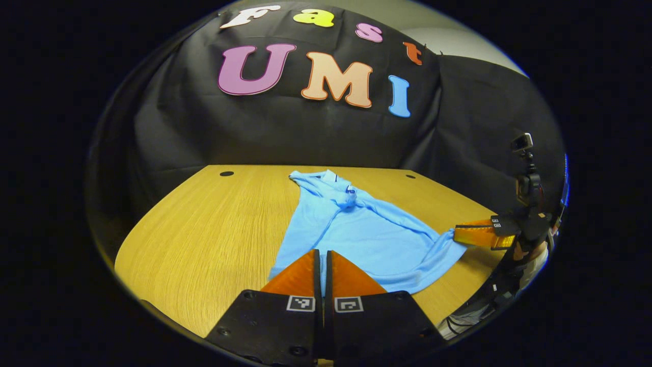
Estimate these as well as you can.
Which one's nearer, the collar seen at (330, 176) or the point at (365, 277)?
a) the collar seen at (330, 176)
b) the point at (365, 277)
b)
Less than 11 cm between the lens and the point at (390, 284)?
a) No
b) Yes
a)
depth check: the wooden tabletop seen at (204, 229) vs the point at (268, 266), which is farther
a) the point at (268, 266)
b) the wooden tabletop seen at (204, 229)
b)
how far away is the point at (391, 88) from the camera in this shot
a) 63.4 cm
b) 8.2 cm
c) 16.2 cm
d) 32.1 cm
a)
